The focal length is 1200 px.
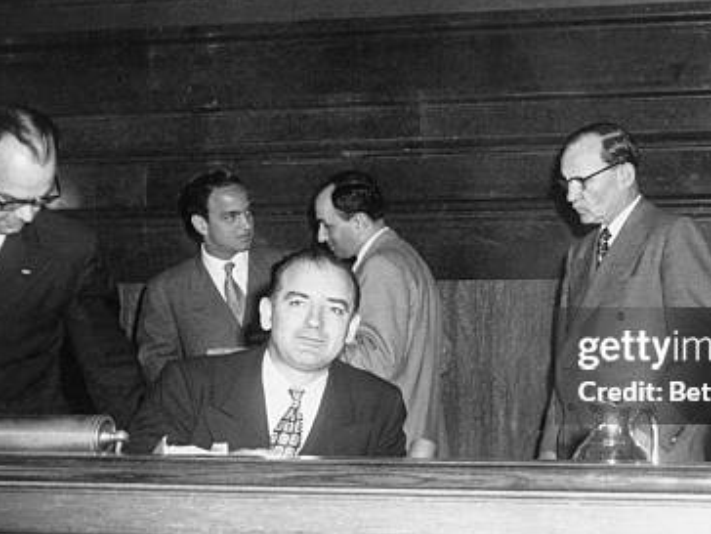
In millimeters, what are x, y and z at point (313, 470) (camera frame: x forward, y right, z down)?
(1681, -57, 280)

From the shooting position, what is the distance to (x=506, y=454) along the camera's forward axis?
4.76 m

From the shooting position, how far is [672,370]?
3.24 m

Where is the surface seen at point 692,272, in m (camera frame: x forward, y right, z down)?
(3.10, 0.88, 0.02)

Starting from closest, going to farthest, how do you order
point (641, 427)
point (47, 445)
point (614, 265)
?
1. point (47, 445)
2. point (641, 427)
3. point (614, 265)

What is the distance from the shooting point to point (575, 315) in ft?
10.8

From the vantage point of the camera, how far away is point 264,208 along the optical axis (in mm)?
5117

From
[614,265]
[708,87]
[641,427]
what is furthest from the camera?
[708,87]

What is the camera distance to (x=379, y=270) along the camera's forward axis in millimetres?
3648

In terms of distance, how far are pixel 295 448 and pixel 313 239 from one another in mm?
2700

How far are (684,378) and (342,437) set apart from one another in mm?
1238

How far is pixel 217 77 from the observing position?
17.0 feet

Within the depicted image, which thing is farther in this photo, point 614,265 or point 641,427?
point 614,265

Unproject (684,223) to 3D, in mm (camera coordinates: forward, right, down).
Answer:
(3149, 876, -114)

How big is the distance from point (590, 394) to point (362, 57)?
2.30m

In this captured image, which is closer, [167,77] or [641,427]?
[641,427]

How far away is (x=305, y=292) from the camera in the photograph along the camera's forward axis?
257 cm

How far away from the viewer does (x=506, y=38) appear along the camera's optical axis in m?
4.84

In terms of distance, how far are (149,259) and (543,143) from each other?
68.5 inches

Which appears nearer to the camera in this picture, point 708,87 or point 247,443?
point 247,443

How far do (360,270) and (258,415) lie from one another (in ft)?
4.09

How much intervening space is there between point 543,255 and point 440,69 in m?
0.88

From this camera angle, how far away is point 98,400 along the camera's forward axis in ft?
9.11
